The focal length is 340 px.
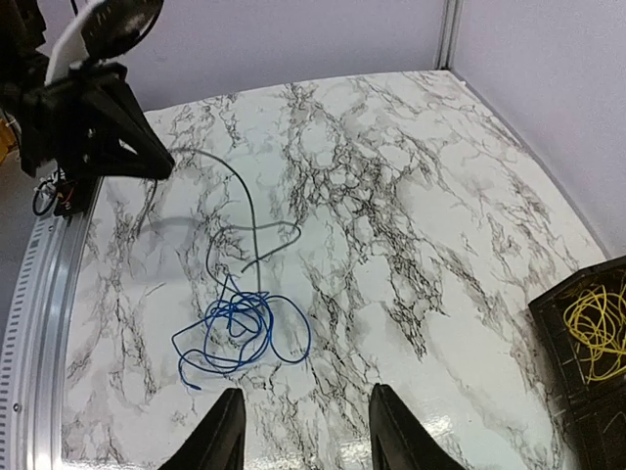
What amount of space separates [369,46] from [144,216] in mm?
571

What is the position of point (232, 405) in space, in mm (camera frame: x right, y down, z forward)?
(-20, 47, 83)

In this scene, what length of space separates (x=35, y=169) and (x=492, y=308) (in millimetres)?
431

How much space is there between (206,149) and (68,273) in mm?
279

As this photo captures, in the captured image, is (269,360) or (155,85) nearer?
(269,360)

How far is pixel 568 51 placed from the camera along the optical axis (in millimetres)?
346

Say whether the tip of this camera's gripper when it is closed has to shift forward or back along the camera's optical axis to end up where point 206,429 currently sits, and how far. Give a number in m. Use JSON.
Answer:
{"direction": "back", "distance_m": 0.024}

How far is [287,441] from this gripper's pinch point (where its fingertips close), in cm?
20.9

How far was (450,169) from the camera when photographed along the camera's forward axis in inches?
17.65

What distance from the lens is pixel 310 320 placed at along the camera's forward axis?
0.328 metres

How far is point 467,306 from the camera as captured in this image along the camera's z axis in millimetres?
323

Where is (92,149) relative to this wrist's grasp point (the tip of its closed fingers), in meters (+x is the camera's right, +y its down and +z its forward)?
(-0.151, -0.111, 0.108)

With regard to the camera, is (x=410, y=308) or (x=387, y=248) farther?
(x=387, y=248)

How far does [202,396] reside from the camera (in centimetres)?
28.3

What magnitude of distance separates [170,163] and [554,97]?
55.3 cm

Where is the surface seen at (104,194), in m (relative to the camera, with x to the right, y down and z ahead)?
(-0.314, -0.060, 0.464)

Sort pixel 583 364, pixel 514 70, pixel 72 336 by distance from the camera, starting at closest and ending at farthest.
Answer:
1. pixel 583 364
2. pixel 72 336
3. pixel 514 70

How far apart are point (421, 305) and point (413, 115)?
35.2 centimetres

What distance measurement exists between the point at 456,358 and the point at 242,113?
502 millimetres

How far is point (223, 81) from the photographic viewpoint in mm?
659

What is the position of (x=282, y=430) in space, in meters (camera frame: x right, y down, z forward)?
(-0.020, 0.174, 0.263)

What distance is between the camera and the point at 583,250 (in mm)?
351

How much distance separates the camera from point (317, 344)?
312 mm

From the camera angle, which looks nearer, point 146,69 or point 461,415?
point 461,415

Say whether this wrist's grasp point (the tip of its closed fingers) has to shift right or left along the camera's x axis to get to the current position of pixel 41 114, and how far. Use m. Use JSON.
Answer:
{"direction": "left", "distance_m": 0.165}

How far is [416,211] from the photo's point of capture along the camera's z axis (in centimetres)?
40.6

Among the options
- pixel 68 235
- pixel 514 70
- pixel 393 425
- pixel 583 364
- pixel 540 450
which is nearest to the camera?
pixel 393 425
